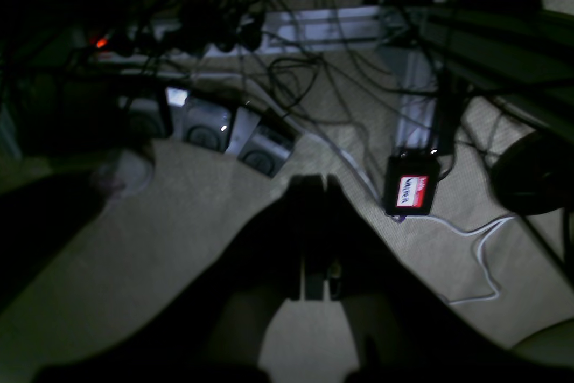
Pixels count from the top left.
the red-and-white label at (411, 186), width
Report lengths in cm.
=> About 5.9 cm.
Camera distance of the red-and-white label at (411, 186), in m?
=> About 0.631 m.
